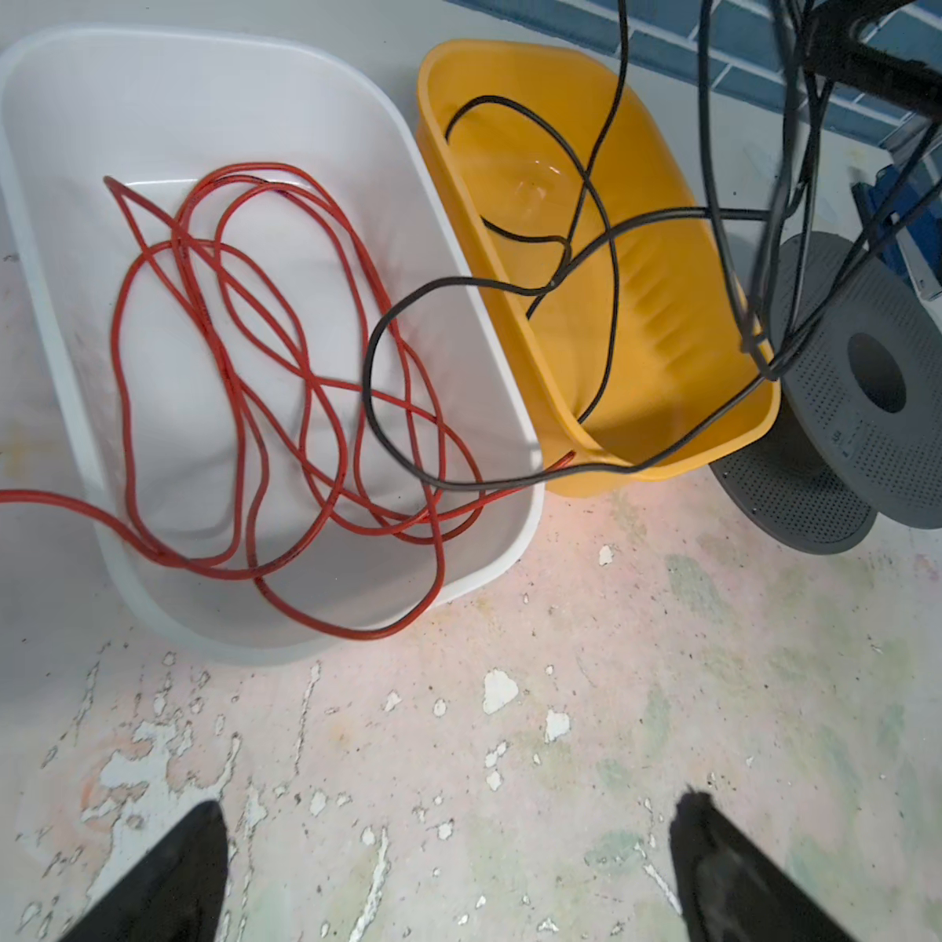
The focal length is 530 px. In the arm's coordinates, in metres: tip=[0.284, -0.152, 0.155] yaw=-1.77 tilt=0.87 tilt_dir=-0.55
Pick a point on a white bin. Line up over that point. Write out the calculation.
White bin: pixel (144, 106)
Spot straight below the gripper: (307, 758)
Offset right in the picture ≈ -0.099 m
Offset up in the picture ≈ 0.261 m
Picture right, in the arm's axes = (cos(yaw), sin(yaw)) = (cos(-1.77), sin(-1.77)) = (-0.198, -0.980)
Picture up, in the arm's axes = (-sin(yaw), cos(yaw)) = (0.980, -0.198)
Move = offset right · picture right + offset up · picture up = -0.099 · (-0.198, -0.980) + 0.261 · (0.980, -0.198) = (0.275, 0.045) m
New position = tip + move = (0.284, -0.152) + (0.275, 0.045) = (0.559, -0.107) m
Distance to move = √(0.275² + 0.045²) = 0.279 m
Already lined up (within 0.02 m)? 0.279 ≥ 0.02, so no
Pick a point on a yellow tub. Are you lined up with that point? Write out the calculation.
Yellow tub: pixel (500, 171)
Spot straight below the gripper: (307, 758)
Offset right in the picture ≈ 0.100 m
Offset up in the picture ≈ 0.342 m
Picture right, in the arm's axes = (cos(yaw), sin(yaw)) = (cos(-1.77), sin(-1.77)) = (-0.198, -0.980)
Picture up, in the arm's axes = (-sin(yaw), cos(yaw)) = (0.980, -0.198)
Move = offset right · picture right + offset up · picture up = 0.100 · (-0.198, -0.980) + 0.342 · (0.980, -0.198) = (0.315, -0.166) m
New position = tip + move = (0.284, -0.152) + (0.315, -0.166) = (0.599, -0.318) m
Distance to move = √(0.315² + (-0.166)²) = 0.356 m
Lined up (within 0.02 m)? 0.356 ≥ 0.02, so no
